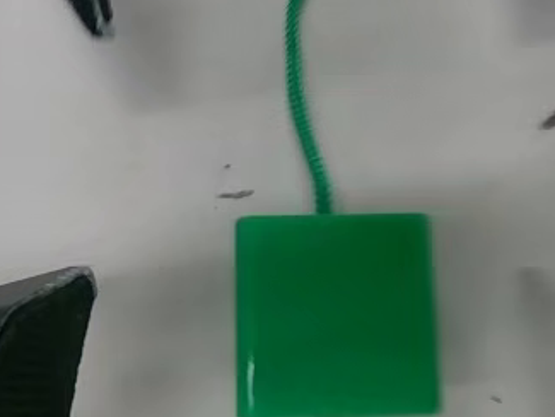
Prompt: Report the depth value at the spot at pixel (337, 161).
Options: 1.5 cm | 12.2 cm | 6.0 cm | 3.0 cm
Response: 12.2 cm

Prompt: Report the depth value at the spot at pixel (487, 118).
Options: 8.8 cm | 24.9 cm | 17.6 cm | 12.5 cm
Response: 12.5 cm

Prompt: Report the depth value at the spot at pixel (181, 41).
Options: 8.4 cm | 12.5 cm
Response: 12.5 cm

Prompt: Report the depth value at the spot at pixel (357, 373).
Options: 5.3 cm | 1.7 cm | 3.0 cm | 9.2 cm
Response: 9.2 cm

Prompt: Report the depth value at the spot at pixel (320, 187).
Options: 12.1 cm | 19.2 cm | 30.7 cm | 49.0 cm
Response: 12.1 cm

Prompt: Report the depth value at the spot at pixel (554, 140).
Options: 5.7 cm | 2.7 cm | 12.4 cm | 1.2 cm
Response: 12.4 cm

